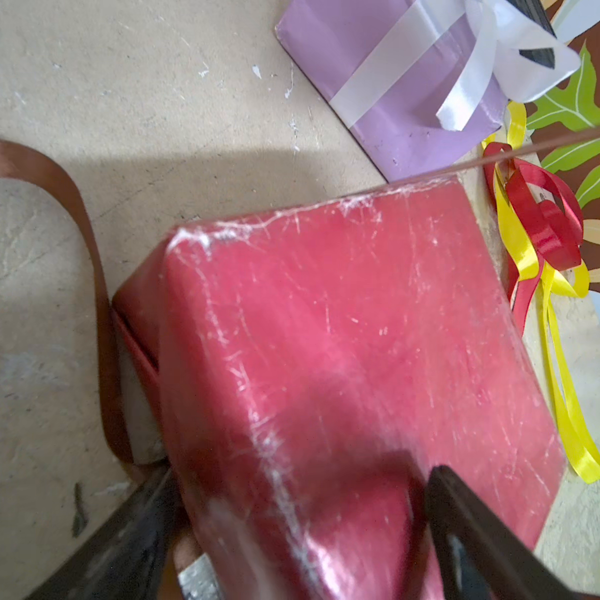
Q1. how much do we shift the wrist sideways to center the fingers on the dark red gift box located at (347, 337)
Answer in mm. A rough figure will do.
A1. right: 11 mm

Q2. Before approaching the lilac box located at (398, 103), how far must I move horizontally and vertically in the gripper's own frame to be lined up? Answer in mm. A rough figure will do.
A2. right: 57 mm and up: 94 mm

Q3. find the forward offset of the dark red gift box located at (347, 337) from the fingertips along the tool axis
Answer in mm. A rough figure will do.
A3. ~14 mm

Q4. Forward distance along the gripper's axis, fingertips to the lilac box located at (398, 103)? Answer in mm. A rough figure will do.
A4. ~172 mm

